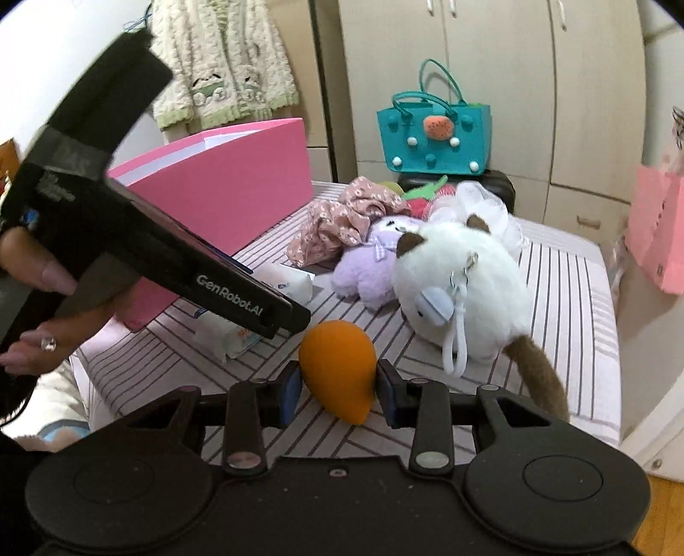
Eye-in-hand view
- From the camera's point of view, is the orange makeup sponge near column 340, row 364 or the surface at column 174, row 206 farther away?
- The surface at column 174, row 206.
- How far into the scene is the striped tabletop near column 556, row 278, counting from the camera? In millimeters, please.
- 221 millimeters.
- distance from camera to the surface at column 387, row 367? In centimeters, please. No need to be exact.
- 14 centimeters.
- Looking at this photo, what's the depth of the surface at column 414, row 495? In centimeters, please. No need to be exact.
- 5 centimeters.
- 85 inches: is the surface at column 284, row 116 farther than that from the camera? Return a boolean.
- False
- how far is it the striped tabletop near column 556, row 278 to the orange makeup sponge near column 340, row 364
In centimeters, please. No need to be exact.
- 20 centimeters.
